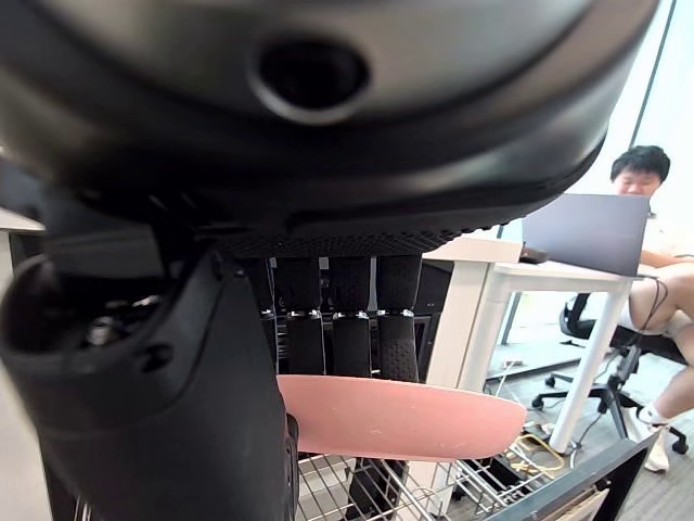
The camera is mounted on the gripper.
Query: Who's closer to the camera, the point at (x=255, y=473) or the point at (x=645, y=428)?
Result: The point at (x=255, y=473).
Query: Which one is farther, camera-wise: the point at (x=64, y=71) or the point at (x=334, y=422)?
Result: The point at (x=334, y=422).
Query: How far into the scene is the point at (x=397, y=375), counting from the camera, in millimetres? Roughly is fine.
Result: ~128 mm.
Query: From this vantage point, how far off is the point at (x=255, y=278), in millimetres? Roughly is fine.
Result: ~110 mm.
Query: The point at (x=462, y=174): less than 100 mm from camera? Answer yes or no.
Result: Yes.
